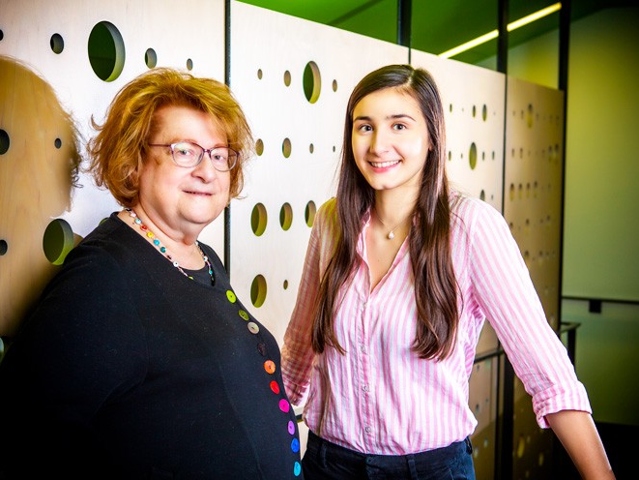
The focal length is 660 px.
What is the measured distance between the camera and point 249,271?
7.78 feet

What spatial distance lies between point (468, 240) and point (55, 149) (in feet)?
3.34

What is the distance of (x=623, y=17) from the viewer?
20.1ft

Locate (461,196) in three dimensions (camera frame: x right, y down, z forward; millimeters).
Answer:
(354, -107, 1636)

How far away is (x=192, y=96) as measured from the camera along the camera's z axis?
1463 mm

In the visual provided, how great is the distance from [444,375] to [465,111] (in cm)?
235

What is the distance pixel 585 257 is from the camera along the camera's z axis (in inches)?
252

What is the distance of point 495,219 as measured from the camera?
1548mm

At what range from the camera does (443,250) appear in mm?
1564

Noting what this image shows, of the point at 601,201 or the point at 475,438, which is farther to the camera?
the point at 601,201

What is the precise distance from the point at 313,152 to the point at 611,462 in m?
4.35

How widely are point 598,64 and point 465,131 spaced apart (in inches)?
134

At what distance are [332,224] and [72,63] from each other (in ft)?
2.59

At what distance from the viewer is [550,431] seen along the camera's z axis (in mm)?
5066

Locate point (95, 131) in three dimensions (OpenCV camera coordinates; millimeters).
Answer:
(-574, -279, 1711)

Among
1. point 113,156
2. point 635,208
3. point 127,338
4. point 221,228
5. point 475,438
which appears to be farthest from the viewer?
point 635,208

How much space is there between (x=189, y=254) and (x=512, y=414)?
3.35 metres

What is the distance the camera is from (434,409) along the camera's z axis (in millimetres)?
1573

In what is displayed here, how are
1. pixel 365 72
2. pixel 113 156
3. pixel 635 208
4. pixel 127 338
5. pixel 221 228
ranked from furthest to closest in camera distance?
1. pixel 635 208
2. pixel 365 72
3. pixel 221 228
4. pixel 113 156
5. pixel 127 338

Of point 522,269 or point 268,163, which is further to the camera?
point 268,163

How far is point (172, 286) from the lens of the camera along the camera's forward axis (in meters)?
1.37

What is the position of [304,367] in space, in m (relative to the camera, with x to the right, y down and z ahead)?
(-0.04, 0.36, 1.89)

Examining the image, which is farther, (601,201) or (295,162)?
(601,201)
